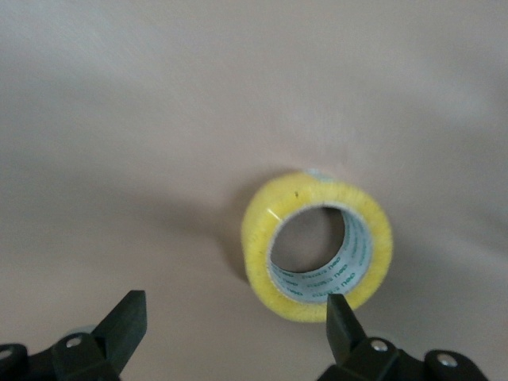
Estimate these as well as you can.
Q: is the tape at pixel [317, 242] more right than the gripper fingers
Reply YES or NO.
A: YES
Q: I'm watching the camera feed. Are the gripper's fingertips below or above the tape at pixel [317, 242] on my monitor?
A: below
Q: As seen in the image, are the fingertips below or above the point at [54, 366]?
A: above
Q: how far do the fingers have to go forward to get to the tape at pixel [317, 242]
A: approximately 100 mm
